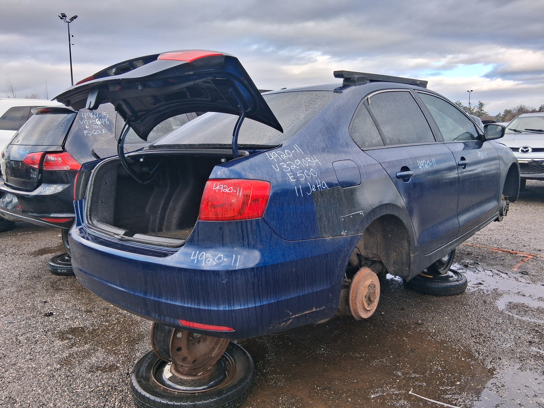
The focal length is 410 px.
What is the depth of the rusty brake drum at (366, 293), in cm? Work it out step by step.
Endpoints: (364, 266), (364, 318)
Real size ≈ 29.1 cm
Size in pixels = 318 − 266 = 52 px
Depth = focal length × real size ÷ size in pixels = 410 × 29.1 ÷ 52 = 229.4 cm
